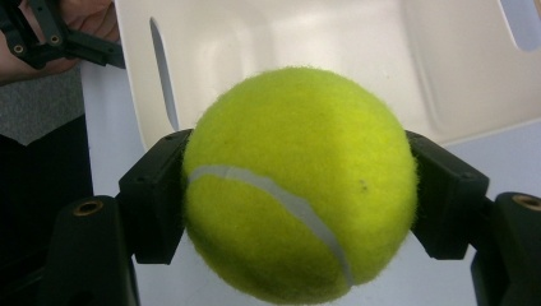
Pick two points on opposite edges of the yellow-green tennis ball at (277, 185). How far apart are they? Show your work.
Actual span ≈ 6.2 cm
Edges: (188, 185), (415, 185)
Apparent span = 415 − 188 = 227 px
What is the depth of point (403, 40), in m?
0.286
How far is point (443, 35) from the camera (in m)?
0.272
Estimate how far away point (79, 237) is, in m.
0.060
